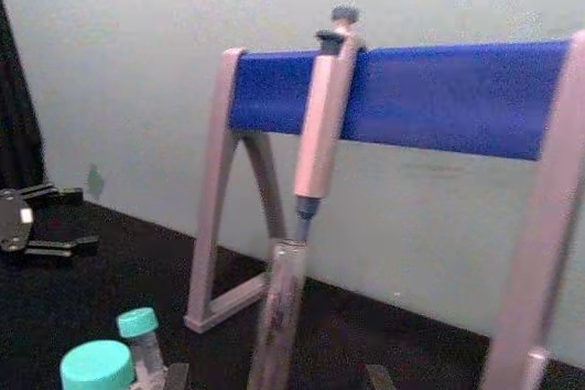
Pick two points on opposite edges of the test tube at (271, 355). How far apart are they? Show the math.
Actual size ≈ 1.7 cm
Edges: (253, 352), (289, 358)
Apparent size = sqrt((289 - 253)^2 + (358 - 352)^2) = 36 px
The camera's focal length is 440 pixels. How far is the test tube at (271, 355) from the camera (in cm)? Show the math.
Depth = focal length * actual size / apparent size = 440 * 1.7 / 36 = 20.8 cm
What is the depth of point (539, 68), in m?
0.247
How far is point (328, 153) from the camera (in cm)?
32.1
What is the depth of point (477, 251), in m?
0.416
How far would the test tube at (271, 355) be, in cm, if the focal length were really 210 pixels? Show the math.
Depth = focal length * actual size / apparent size = 210 * 1.7 / 36 = 9.9 cm
